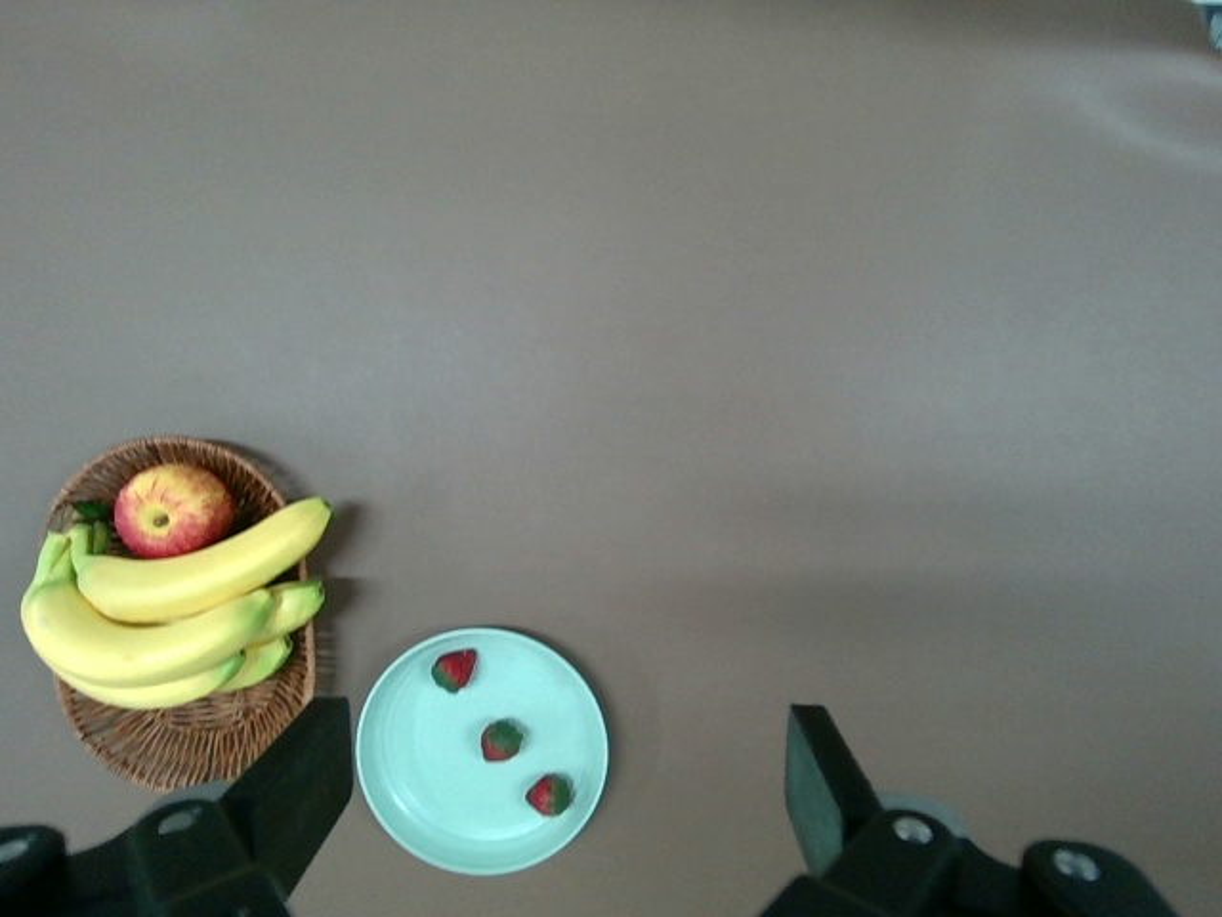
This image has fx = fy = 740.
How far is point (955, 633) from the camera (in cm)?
60.2
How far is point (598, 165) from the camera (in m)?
0.581
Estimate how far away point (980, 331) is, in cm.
58.8
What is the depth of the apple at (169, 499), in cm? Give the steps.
Real size ≈ 6.7 cm
Edge pixels: (158, 464), (187, 553)
Apparent size = sqrt((187 - 158)^2 + (553 - 464)^2) = 94 px
Distance from the camera = focal length * real size / apparent size = 740 * 6.7 / 94 = 52.7 cm
